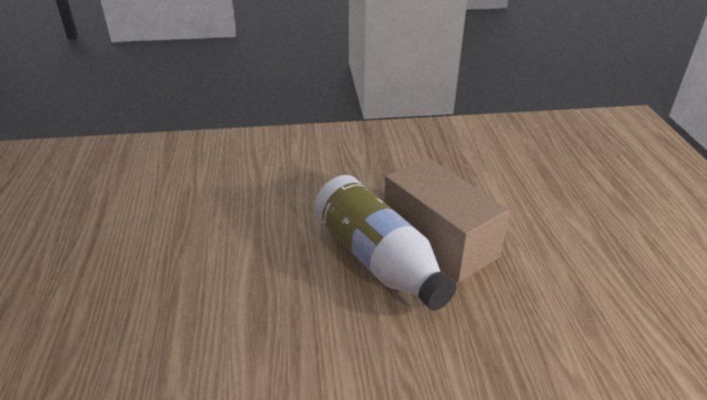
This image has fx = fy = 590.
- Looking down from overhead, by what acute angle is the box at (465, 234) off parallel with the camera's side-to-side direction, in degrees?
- 53°.
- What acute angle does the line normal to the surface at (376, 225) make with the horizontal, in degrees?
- 68°.
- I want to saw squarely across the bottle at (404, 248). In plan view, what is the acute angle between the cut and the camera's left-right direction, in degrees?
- 35°.
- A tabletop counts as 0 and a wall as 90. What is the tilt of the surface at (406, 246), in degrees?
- 26°.
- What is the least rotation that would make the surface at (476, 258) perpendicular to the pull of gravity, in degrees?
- 90°.
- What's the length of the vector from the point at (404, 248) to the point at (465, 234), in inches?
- 2.1 inches.
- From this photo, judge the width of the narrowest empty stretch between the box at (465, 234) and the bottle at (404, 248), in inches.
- 0.4 inches.
